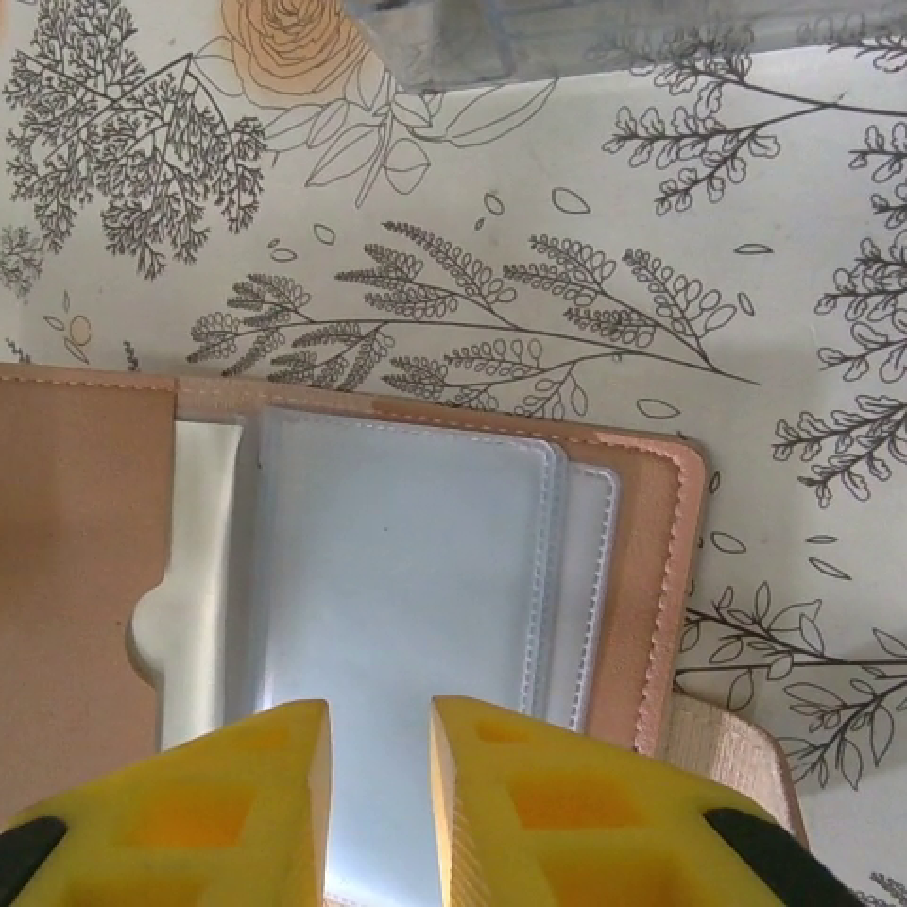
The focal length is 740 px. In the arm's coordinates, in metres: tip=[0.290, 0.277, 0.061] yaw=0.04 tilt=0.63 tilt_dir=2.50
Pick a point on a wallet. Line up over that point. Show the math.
Wallet: at (12, 490)
Spot straight below the gripper: (506, 635)
Error right in the picture ≈ -0.082 m
Error up in the picture ≈ 0.027 m
Picture right, in the arm's axes = (cos(yaw), sin(yaw)) = (cos(0.04), sin(0.04)) = (0.999, 0.040)
Picture up, in the arm's axes = (-sin(yaw), cos(yaw)) = (-0.040, 0.999)
Move = error right * picture right + error up * picture up = -0.082 * (0.999, 0.040) + 0.027 * (-0.040, 0.999) = (-0.083, 0.024) m
Target = tip + move = (0.290, 0.277) + (-0.083, 0.024) = (0.207, 0.301) m
Length of the move = sqrt((-0.083)^2 + 0.024^2) = 0.086 m
Lined up before moving (within 0.02 m)? 0.086 >= 0.02, so no
